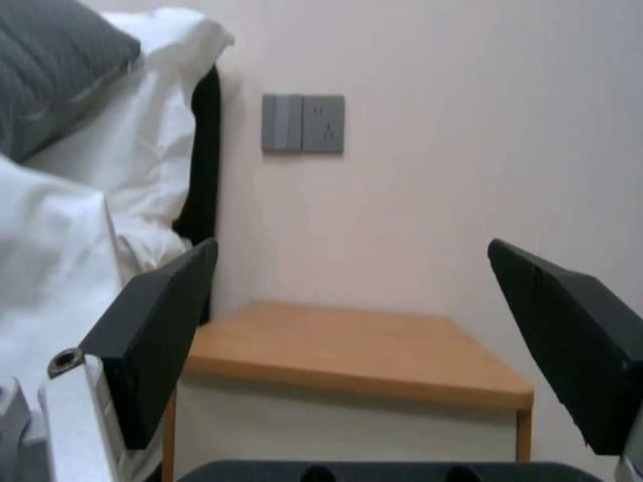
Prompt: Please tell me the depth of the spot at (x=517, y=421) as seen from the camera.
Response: approximately 0.309 meters

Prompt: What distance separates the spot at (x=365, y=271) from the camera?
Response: approximately 0.675 meters

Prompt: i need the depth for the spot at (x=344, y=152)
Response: approximately 0.682 meters

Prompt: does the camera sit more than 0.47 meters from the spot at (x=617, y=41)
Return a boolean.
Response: true

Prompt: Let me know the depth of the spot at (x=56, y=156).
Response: approximately 0.458 meters

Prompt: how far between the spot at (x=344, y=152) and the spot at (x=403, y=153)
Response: approximately 0.120 meters

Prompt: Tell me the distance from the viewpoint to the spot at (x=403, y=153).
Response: approximately 0.668 meters

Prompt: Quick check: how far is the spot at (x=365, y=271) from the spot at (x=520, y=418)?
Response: approximately 0.387 meters

